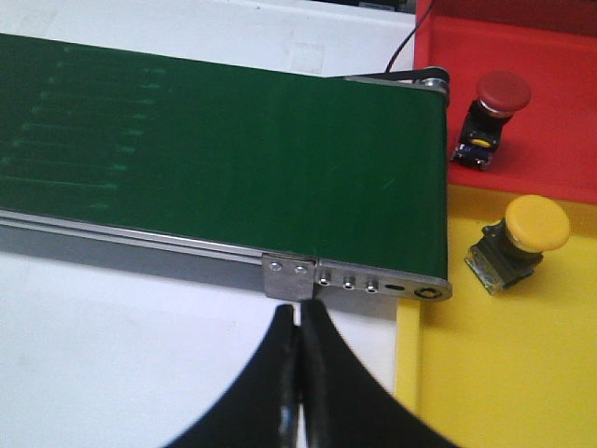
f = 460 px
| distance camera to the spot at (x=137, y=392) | 300 mm. |
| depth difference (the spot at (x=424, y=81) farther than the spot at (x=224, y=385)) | 47 mm. |
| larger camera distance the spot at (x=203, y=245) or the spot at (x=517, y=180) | The spot at (x=517, y=180). |
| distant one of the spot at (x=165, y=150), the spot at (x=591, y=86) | The spot at (x=591, y=86). |
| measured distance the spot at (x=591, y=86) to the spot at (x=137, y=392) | 477 mm. |
